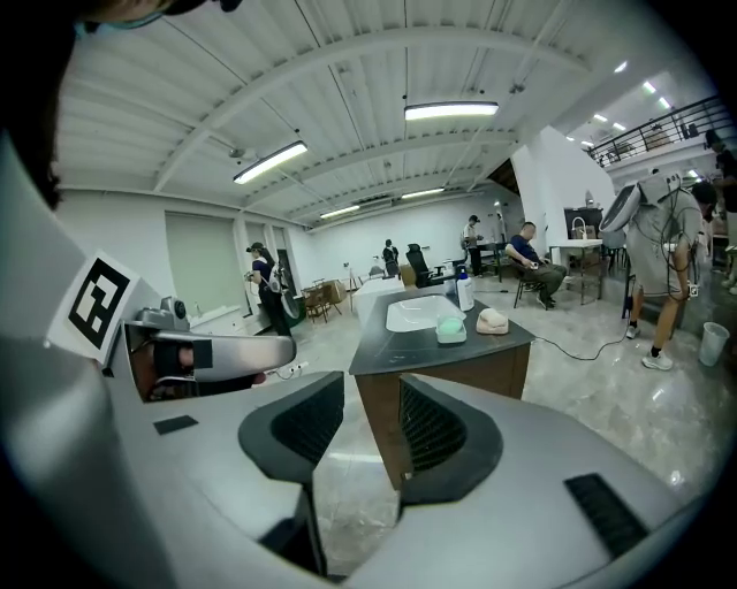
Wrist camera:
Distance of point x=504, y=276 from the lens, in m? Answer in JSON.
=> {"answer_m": 3.557}
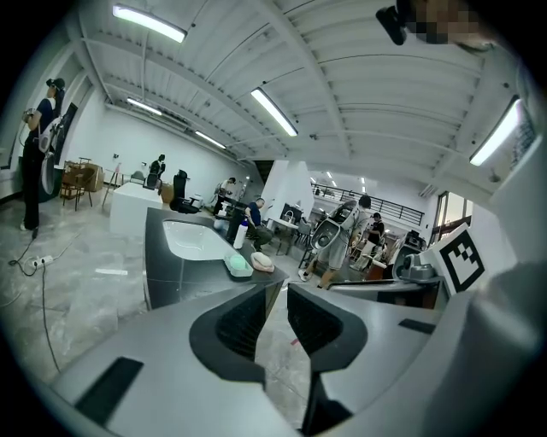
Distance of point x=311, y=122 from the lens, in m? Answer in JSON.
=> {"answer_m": 2.138}
